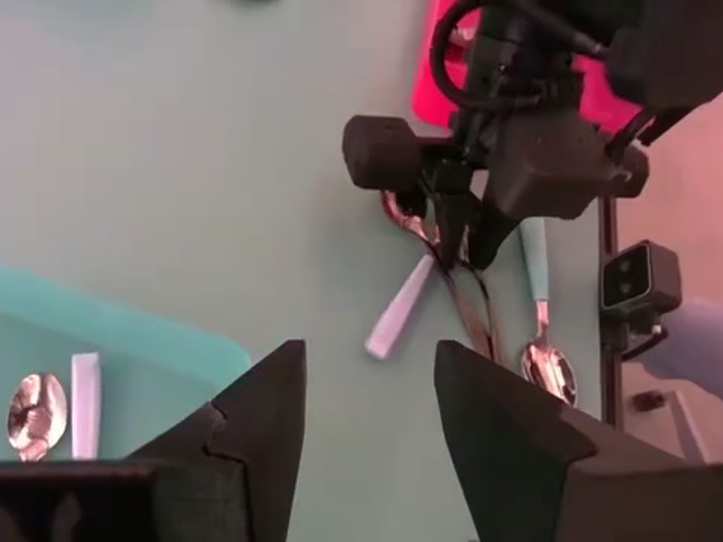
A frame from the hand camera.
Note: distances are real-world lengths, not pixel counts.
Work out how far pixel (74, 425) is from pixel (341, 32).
~37.9 centimeters
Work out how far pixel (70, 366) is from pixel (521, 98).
~29.1 centimeters
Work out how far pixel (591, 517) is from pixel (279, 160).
~34.1 centimeters
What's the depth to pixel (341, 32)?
~44.0 centimeters
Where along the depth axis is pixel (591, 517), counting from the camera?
~5.5 centimeters
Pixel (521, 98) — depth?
~26.2 centimeters
